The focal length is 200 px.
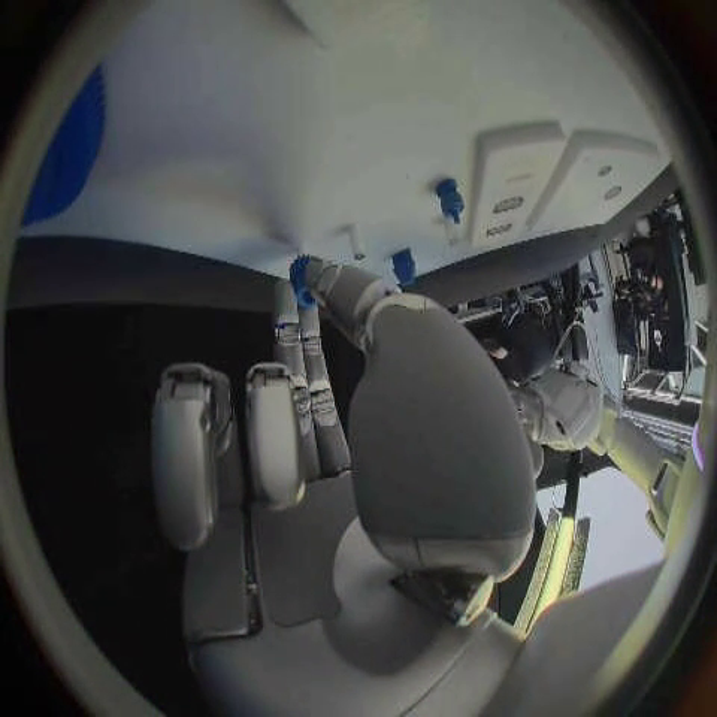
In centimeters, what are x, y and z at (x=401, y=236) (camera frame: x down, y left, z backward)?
(-8.0, -4.0, -15.2)

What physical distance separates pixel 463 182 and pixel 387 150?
0.06 metres

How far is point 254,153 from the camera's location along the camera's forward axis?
6.1 cm

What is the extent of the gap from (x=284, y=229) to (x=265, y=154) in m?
0.05

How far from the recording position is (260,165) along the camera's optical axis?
6.7 cm

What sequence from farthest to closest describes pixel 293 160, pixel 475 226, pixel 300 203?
pixel 475 226, pixel 300 203, pixel 293 160

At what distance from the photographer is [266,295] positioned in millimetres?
218

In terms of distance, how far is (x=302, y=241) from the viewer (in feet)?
0.42

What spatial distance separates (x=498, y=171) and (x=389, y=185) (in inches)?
2.54

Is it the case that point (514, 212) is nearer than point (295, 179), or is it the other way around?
point (295, 179)

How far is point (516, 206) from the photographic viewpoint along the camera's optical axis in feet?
0.35

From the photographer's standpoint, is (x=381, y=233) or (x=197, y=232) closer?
(x=197, y=232)

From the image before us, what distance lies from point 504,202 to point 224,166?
167 millimetres

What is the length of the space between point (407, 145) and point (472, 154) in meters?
0.04

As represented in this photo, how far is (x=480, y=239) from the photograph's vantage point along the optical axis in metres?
0.16

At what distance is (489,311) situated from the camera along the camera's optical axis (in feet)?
4.06

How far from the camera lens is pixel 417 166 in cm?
8.5

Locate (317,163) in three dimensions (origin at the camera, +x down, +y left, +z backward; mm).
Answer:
(-71, 16, -75)

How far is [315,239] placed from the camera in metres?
0.13

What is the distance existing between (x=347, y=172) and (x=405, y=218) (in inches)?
2.41

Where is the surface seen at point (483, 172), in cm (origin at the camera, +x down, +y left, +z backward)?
(-8.3, -7.2, -8.0)

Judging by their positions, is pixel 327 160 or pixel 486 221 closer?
pixel 327 160

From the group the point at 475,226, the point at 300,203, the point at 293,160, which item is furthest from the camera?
the point at 475,226
